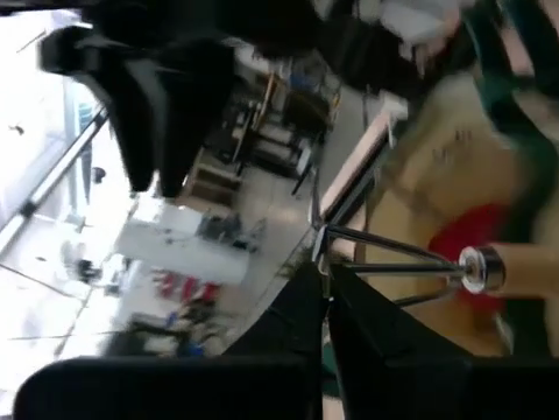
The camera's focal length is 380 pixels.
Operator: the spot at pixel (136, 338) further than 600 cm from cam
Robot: No.
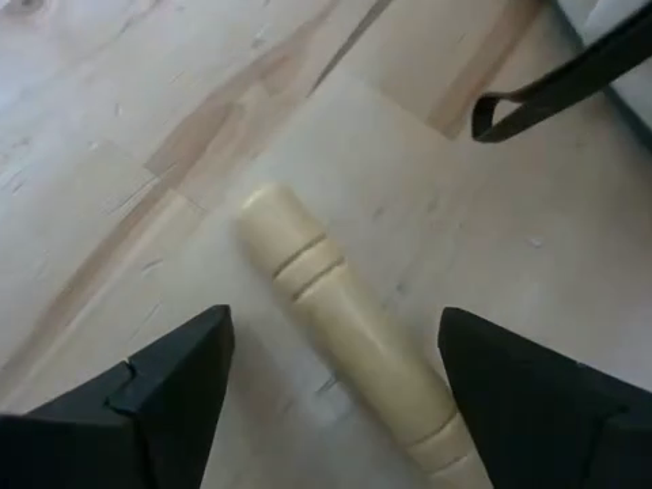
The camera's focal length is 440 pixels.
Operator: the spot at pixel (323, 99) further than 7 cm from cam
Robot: Yes.
